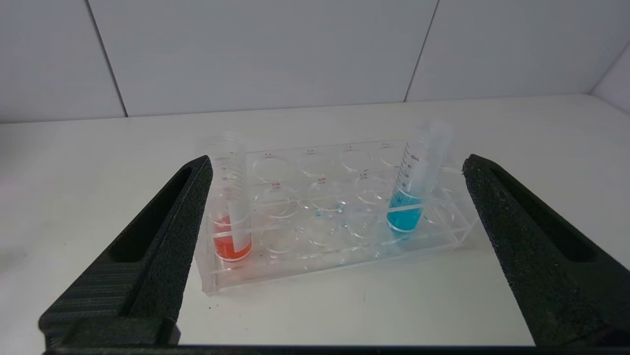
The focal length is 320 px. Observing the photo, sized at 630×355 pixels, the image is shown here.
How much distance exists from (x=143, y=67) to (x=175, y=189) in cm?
34.0

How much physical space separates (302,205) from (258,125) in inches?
6.05

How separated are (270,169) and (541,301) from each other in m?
0.309

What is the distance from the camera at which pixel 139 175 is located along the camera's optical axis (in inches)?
13.34

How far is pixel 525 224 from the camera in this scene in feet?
0.270

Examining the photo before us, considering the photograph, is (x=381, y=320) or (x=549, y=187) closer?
(x=381, y=320)

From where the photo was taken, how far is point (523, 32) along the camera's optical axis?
477mm

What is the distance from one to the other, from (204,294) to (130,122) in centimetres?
26.2

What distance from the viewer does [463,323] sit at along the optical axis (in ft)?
0.865

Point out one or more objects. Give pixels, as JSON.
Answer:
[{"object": "red-liquid tube", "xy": [230, 212]}]

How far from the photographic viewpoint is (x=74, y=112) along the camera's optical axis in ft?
1.260

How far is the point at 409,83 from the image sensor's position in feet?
1.604

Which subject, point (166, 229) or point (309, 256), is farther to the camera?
point (309, 256)

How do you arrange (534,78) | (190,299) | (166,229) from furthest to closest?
(534,78), (190,299), (166,229)

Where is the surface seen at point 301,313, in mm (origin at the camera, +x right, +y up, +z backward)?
(-8, -111, -255)

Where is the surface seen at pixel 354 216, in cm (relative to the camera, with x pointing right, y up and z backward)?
(4.3, -4.1, -32.1)

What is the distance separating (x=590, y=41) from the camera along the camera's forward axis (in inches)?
20.64

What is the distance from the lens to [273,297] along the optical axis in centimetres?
26.1
